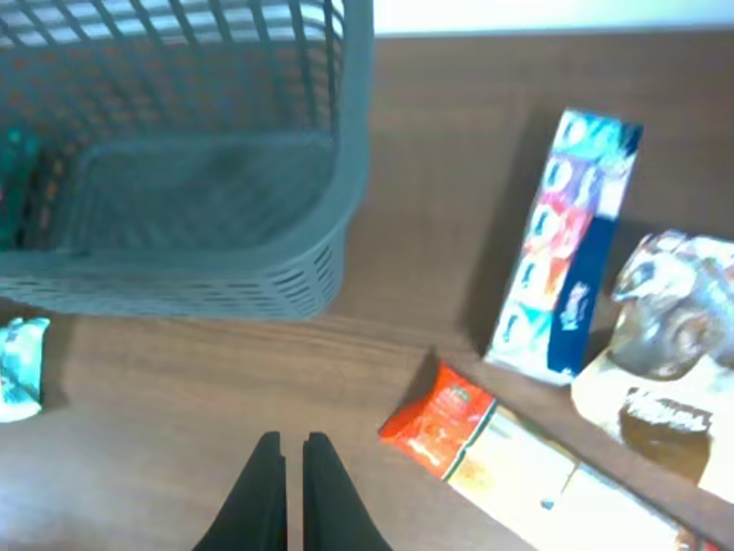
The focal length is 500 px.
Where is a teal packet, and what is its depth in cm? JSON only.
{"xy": [11, 377], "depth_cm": 54.9}
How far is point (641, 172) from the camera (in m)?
0.52
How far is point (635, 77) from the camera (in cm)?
56.1
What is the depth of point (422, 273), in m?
0.53
